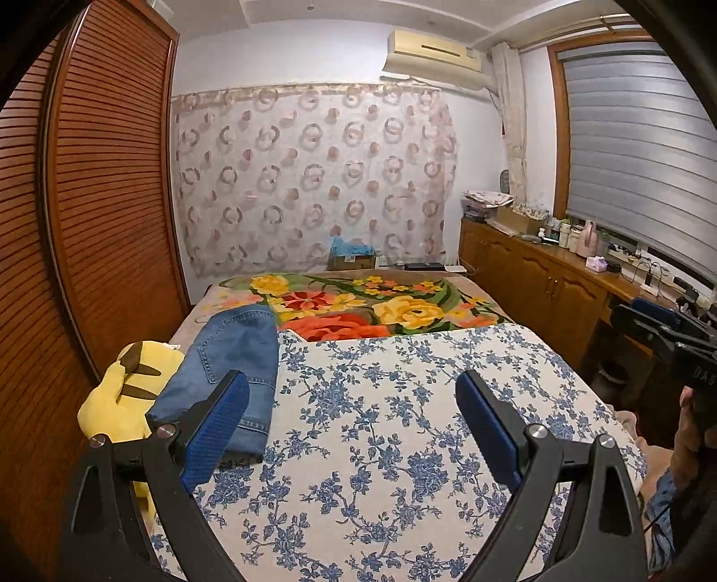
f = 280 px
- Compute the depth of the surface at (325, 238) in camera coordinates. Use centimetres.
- 211.4 centimetres.
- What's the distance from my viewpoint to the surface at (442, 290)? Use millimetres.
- 1387 millimetres.
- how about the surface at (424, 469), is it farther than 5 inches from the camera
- Yes.
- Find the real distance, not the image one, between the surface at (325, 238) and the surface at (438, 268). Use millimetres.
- 945 millimetres.
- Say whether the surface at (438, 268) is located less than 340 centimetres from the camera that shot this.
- Yes.
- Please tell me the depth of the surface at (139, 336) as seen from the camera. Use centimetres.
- 75.9 centimetres.
